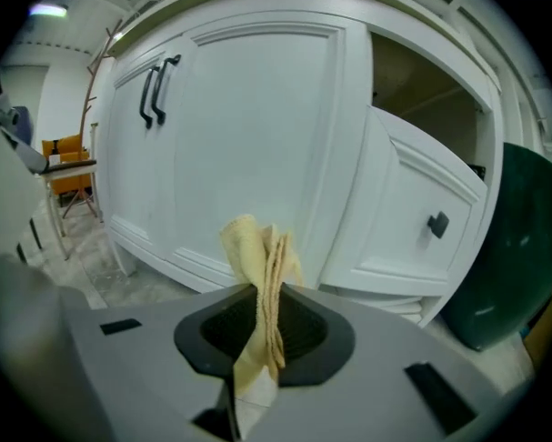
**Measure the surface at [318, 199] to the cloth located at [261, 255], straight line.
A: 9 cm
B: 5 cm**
A: 9 cm

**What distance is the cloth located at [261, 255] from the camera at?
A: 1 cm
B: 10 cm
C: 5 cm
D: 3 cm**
B: 10 cm

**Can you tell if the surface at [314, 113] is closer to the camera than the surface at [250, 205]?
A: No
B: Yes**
B: Yes

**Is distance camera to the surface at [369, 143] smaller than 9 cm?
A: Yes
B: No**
B: No

